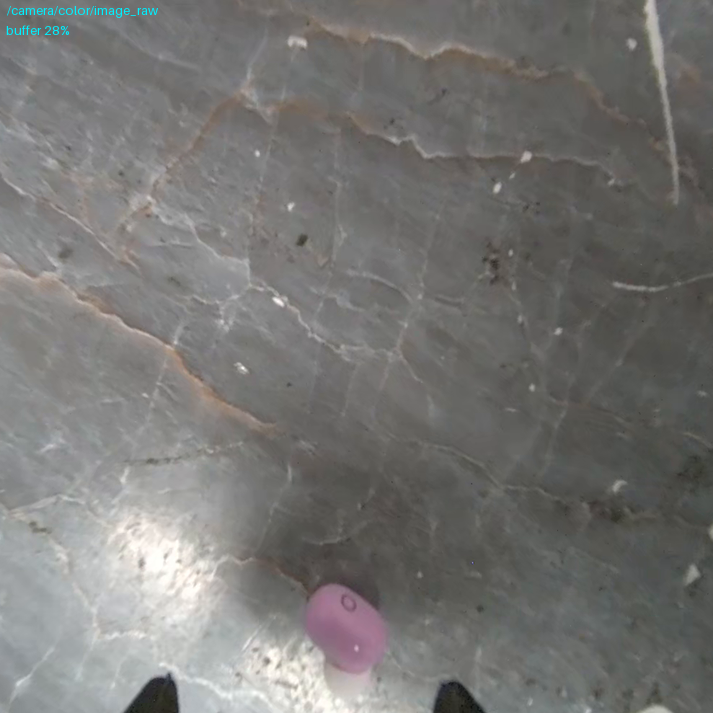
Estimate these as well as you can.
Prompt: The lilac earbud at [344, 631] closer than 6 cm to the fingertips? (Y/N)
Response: Y.

